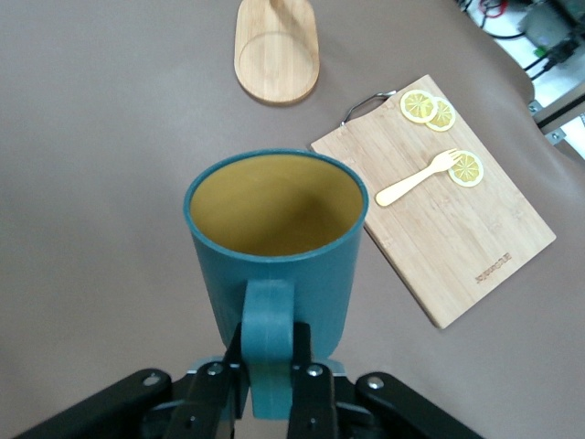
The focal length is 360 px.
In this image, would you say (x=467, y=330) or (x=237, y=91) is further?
(x=237, y=91)

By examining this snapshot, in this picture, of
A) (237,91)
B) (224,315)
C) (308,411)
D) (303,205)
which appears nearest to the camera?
(308,411)

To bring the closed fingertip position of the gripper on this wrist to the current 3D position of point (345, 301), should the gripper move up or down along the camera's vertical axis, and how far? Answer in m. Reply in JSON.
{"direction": "up", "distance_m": 0.025}

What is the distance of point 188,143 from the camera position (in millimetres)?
535

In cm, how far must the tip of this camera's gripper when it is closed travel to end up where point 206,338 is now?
34.4

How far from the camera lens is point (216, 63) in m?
0.570

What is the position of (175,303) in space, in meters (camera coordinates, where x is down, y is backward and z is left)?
(0.109, -0.483, 0.163)

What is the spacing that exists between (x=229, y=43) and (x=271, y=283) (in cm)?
55.6

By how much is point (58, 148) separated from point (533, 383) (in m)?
0.765

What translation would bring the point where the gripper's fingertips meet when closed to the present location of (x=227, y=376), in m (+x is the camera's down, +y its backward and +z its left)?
(-0.012, 0.048, 0.012)

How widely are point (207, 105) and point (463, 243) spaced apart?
444mm

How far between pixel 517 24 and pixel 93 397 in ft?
2.756

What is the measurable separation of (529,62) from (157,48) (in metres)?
0.652

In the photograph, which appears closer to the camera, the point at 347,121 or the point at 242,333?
the point at 242,333

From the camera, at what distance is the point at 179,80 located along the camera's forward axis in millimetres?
557

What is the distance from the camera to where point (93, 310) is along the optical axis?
471 mm

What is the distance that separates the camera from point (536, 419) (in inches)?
19.30

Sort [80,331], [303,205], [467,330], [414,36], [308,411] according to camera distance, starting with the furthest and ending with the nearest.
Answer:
[414,36] → [467,330] → [80,331] → [303,205] → [308,411]

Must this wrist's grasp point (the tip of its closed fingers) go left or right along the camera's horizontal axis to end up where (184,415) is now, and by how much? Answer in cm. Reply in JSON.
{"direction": "left", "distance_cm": 1.8}

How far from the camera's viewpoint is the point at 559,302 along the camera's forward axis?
52.9 centimetres

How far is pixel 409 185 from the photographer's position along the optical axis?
1.733 feet

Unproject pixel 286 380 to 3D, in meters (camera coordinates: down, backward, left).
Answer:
(0.058, -0.130, 0.003)

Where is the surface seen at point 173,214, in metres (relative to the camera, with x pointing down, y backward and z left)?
(-0.013, -0.509, 0.176)

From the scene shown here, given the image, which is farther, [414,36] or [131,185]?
[414,36]

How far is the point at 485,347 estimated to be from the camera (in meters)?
0.505

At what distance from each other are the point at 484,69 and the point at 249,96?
405 millimetres

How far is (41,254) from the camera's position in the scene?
1.575 feet
